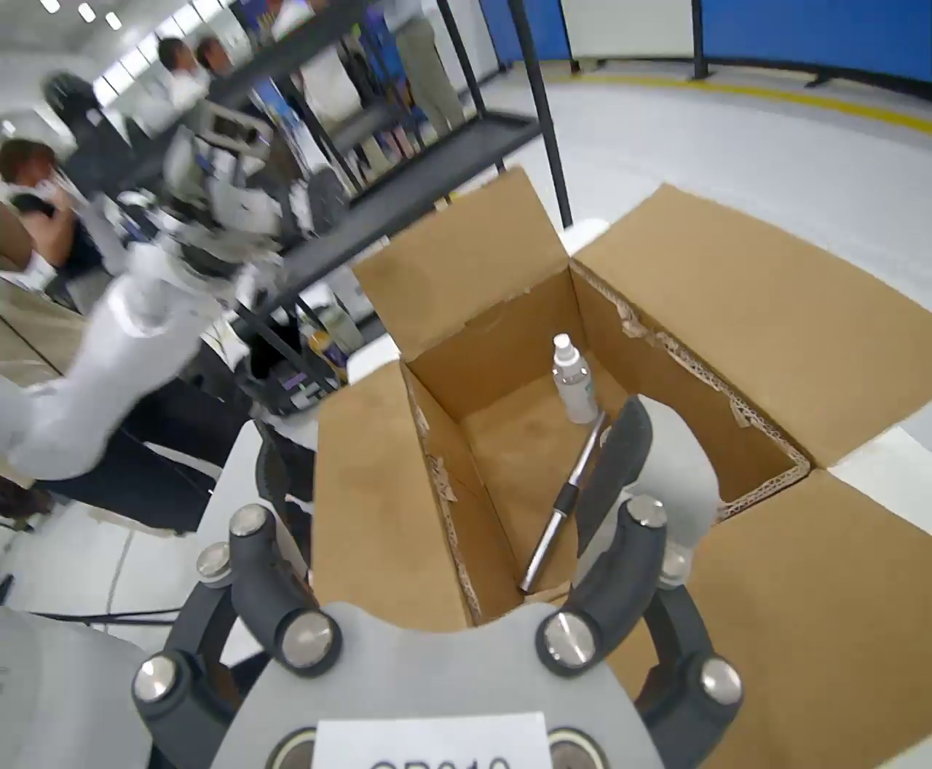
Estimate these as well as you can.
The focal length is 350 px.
**Moving sideways at a steady speed, the box at pixel (784,356) would exit the picture slowest by heading which way, left or right?**
left

**Is the box at pixel (784,356) closer to the image's left edge than to its right edge?**
no

